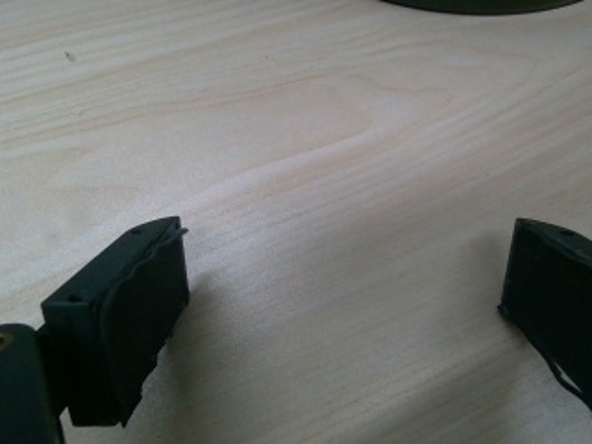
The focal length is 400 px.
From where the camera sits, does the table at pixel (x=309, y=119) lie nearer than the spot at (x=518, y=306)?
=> No
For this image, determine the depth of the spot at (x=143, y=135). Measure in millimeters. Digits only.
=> 130
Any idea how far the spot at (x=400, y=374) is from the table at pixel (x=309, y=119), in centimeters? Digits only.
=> 8.1
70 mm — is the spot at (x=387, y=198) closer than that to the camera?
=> No
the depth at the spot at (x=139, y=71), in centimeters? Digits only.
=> 14.4
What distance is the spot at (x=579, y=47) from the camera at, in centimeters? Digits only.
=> 14.3
